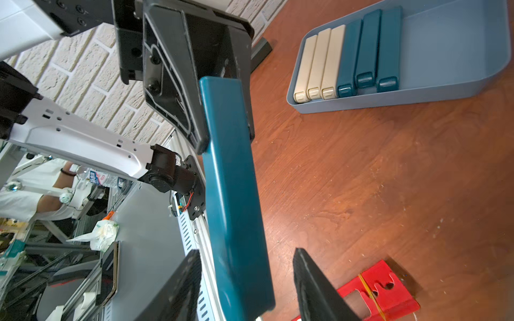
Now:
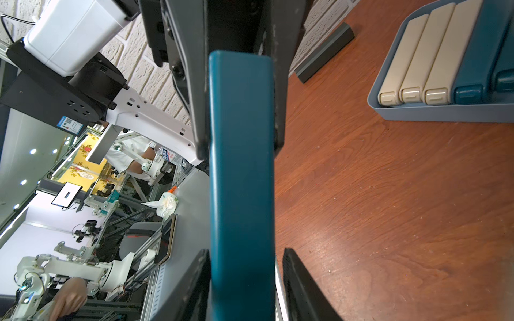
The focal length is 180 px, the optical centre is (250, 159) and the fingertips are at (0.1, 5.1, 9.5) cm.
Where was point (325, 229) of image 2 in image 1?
[271, 209]
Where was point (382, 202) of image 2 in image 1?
[307, 176]
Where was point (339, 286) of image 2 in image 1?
[286, 250]
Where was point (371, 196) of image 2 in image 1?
[299, 173]
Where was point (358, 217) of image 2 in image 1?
[292, 192]
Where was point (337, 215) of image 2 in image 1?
[277, 195]
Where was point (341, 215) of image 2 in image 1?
[281, 194]
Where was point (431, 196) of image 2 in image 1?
[335, 163]
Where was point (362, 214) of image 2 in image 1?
[294, 189]
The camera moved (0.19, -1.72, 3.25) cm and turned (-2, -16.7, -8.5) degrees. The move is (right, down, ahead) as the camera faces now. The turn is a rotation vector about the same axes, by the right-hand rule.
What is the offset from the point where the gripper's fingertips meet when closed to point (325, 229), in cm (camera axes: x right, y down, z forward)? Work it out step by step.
In image 1: (271, 209)
Lens distortion: small
With the camera's turn undone = (271, 209) rotated by (2, 16.7, 8.5) degrees = (319, 213)
Shift in y = 213 − 229 = -16 px
Pixels from centre = 213 − 159 = 54 px
Depth = (focal length × move down − pixels from centre × move ahead) ÷ shift = (180 × (-1.72) − 54 × 3.25) ÷ (-16) = (-309.6 − 175.5) ÷ (-16) = -485.1 ÷ (-16) = 30.3 cm
Right of the camera ≈ 12.7 cm
Down from the camera ≈ 11.1 cm
Offset = (right, down, depth) − fingertips = (12.7, 11.1, 30.3) − (0.1, 5.1, 9.5) = (12.6, 6.0, 20.8) cm
Between the fingers? no
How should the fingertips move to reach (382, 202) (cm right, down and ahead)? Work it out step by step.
In image 1: (307, 176)
Lens distortion: small, but non-square pixels can throw off triangulation
Depth ≈ 25.4 cm
Right of the camera ≈ 18.6 cm
Down from the camera ≈ 5.7 cm
Offset = (right, down, depth) − fingertips = (18.6, 5.7, 25.4) − (0.1, 5.1, 9.5) = (18.5, 0.6, 15.9) cm
Between the fingers? no
